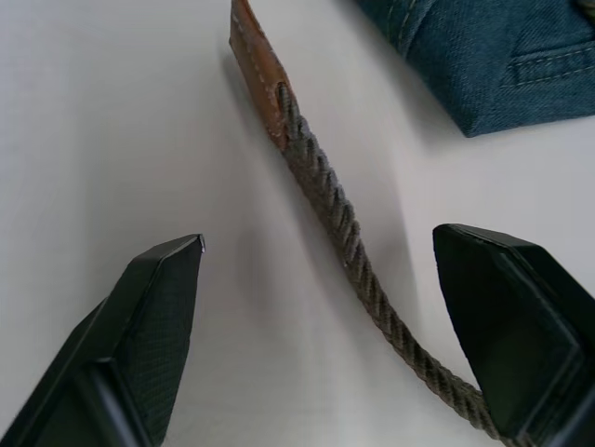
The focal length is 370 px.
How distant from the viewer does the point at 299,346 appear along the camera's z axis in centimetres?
11.7

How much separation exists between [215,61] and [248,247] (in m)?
0.07

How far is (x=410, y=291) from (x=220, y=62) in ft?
0.34

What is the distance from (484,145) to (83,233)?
146 millimetres

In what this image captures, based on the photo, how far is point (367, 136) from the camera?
13.0 cm

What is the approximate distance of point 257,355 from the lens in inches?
4.53

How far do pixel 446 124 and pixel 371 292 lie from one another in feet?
0.24

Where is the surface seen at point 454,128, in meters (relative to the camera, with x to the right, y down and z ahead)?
(0.059, -0.035, 0.137)

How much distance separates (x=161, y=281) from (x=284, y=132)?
5.5 centimetres

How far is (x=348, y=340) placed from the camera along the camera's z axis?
117 mm

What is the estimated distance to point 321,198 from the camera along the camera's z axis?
0.11m

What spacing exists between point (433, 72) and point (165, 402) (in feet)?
0.40

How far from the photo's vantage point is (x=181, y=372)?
0.260ft

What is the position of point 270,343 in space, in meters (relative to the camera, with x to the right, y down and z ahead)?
(-0.009, 0.039, 0.116)

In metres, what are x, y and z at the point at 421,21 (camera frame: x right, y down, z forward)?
(0.041, -0.065, 0.119)

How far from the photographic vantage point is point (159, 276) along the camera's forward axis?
0.226ft

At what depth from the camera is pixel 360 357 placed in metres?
0.12

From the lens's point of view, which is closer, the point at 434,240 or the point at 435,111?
the point at 434,240

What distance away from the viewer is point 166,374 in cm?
7.0
